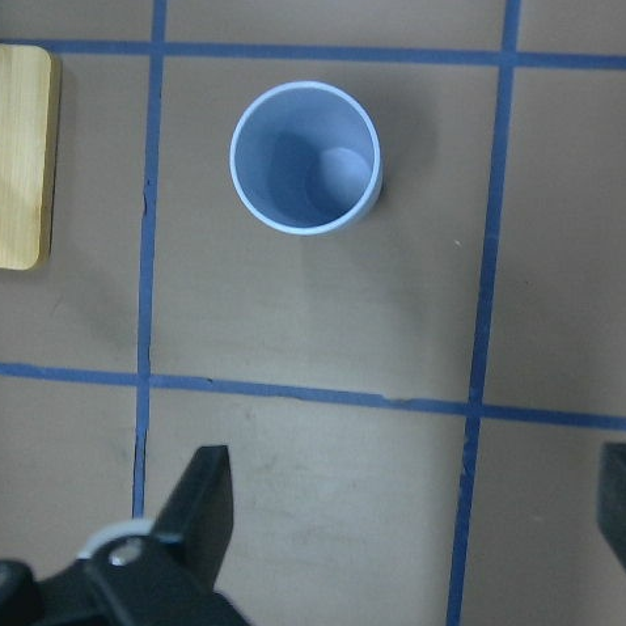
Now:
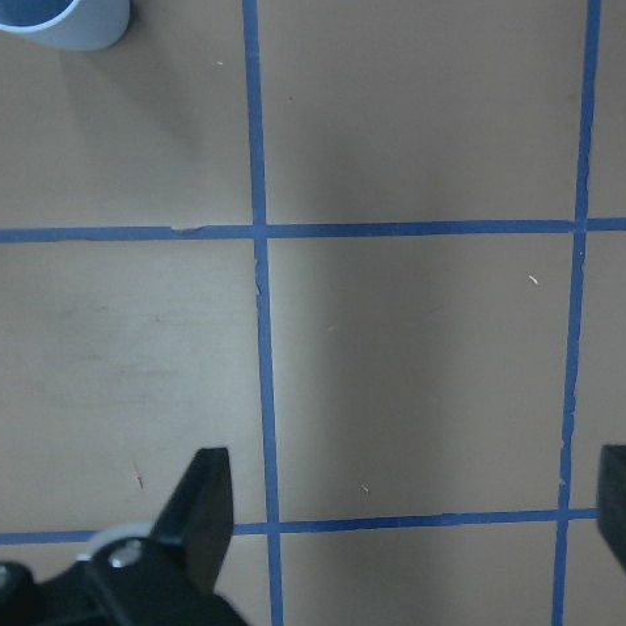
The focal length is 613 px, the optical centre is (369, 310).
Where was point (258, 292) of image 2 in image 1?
[462, 472]
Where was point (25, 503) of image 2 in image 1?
out of view
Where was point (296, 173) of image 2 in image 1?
[520, 356]
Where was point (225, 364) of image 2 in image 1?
[416, 541]
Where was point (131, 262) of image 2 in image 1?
[337, 425]
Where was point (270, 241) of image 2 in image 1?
[483, 421]
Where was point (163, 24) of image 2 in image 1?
[406, 198]
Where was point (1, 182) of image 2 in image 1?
[226, 333]
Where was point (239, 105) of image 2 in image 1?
[470, 283]
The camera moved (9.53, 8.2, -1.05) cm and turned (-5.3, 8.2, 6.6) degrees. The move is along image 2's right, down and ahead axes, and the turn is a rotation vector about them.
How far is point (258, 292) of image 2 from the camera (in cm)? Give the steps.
Same point in image 1: (462, 472)
Lens distortion: small
Without the rotation = (462, 472) rotated by (5.3, -8.2, -6.6) degrees = (387, 405)
Parallax in x = 387 - 258 = 129 px
Pixels from centre = 387 - 369 = 18 px
Depth = (focal length × move right - pixels from centre × move ahead) / parallax = (613 × 9.53 - 18 × (-1.05)) / 129 = (5841.89 - (-18.9)) / 129 = 5860.79 / 129 = 45.4 cm
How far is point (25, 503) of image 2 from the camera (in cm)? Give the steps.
Same point in image 1: out of view, so can't triangulate
Depth ≈ 47.8 cm
